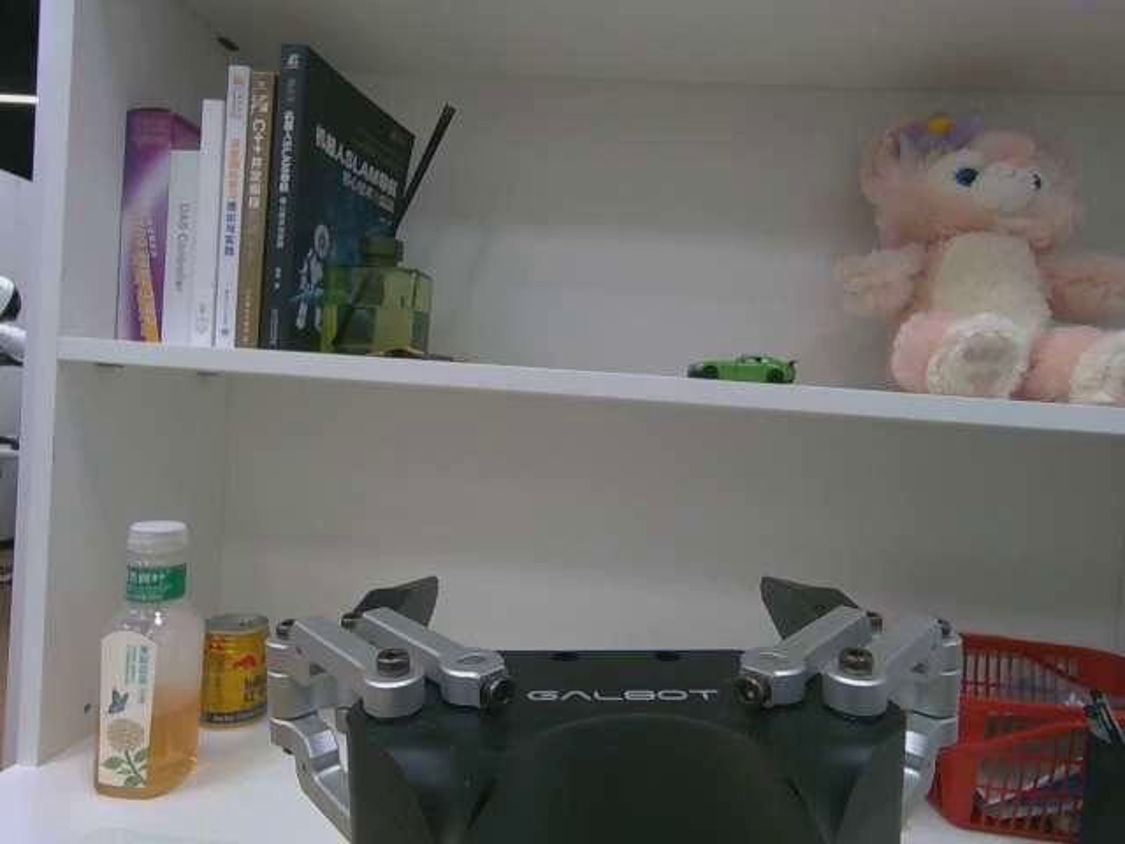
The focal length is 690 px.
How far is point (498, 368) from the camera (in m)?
0.506
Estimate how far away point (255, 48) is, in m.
0.715
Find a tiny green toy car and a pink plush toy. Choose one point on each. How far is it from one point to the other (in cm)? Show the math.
Tiny green toy car: at (747, 368), depth ≈ 52.9 cm
Pink plush toy: at (974, 206), depth ≈ 58.8 cm
Offset across the image ≈ 25.5 cm
Depth offset = 58.8 − 52.9 = 5.9 cm
Straight-line distance = √(offset across the image² + depth offset²) = √(25.5² + 5.9²) = 26.2 cm
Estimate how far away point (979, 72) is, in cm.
65.9
